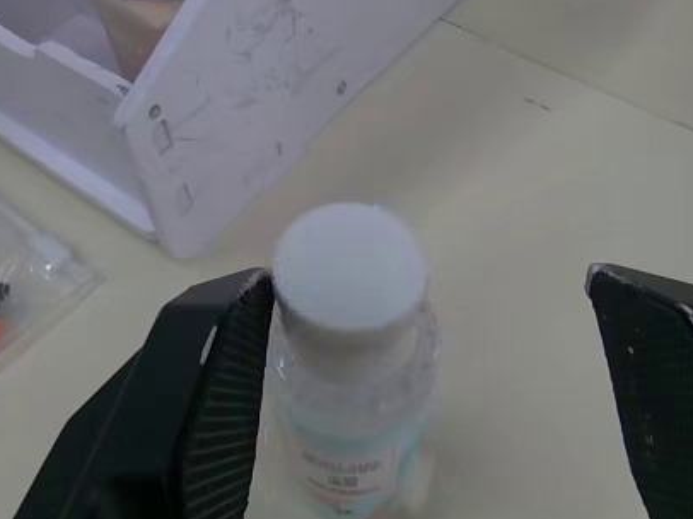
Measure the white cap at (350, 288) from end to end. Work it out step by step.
Real span ~ 2.4 cm
Endpoints: (350, 204), (350, 371)
Span in pixels = 371 - 204 = 167 px
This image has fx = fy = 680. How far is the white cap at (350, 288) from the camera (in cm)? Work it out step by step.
Distance = focal length * real span / span in pixels = 680 * 2.4 / 167 = 9.8 cm
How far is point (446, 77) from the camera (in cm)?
27.2
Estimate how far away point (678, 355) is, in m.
0.077
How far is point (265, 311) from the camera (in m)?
0.104
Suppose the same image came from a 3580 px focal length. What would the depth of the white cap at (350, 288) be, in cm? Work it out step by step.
Distance = focal length * real span / span in pixels = 3580 * 2.4 / 167 = 51.4 cm
